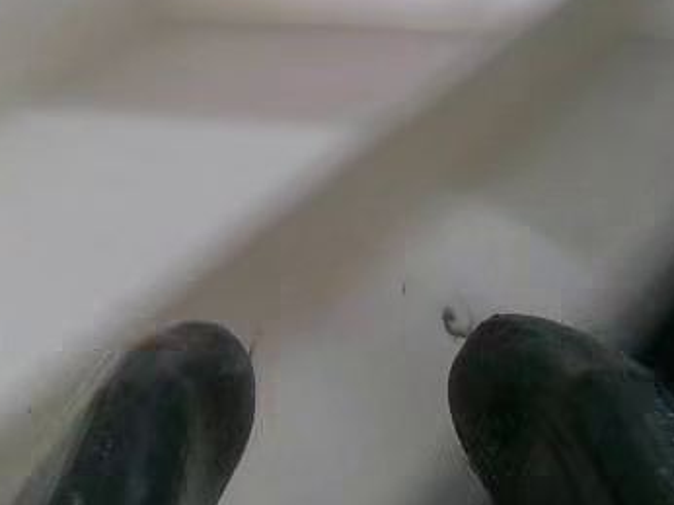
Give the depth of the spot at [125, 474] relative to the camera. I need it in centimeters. Around 6.1 cm.
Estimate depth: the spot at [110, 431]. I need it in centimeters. Around 6.5 cm.
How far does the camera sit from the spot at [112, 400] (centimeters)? Around 7.1 cm.
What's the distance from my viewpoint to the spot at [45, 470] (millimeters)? Around 65 mm.
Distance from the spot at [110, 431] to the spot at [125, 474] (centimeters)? Around 0.6 cm.
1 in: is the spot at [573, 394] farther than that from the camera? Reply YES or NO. YES.
